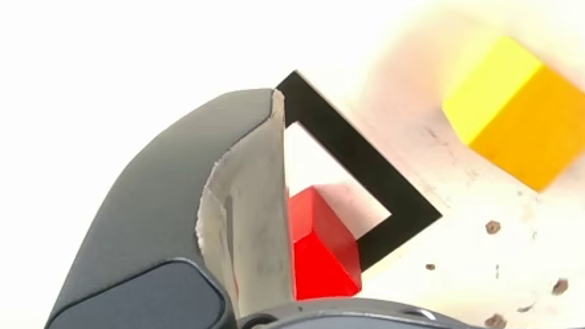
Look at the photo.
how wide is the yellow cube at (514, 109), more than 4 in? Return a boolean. false
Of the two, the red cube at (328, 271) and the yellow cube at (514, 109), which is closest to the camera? the yellow cube
